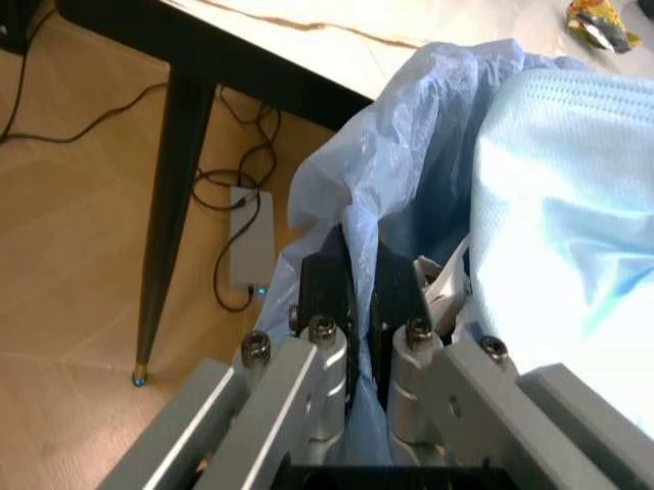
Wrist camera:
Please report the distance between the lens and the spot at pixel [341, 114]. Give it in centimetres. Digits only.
28.0
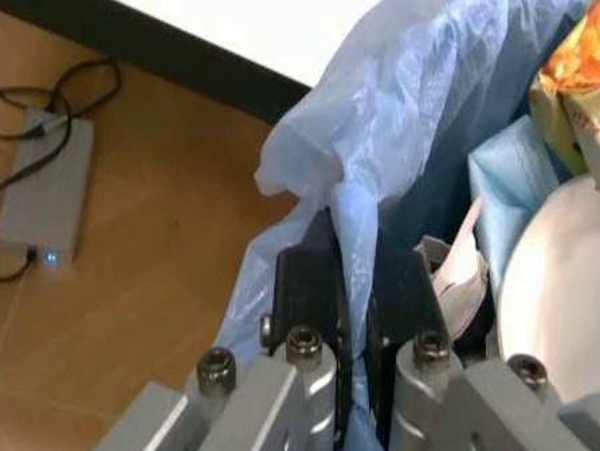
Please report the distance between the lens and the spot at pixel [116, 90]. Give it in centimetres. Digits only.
110.6
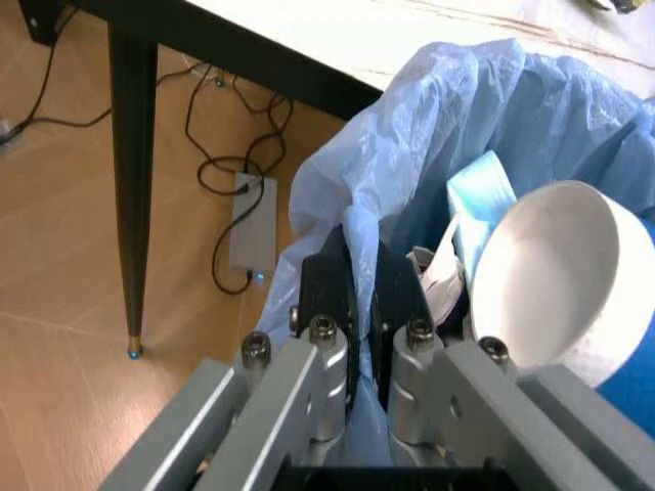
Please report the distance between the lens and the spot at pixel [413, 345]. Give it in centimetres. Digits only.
9.1
